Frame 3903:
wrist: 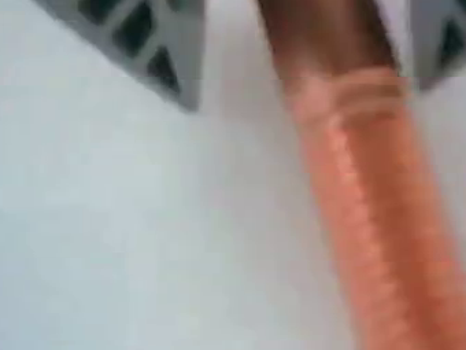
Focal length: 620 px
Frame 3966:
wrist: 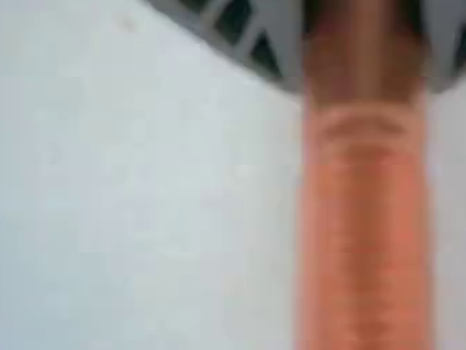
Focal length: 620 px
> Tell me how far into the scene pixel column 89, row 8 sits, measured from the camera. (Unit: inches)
4.4
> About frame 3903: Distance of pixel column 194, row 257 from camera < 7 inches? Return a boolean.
True
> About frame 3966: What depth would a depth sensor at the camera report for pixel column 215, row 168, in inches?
5.2
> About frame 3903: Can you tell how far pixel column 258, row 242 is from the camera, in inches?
5.0
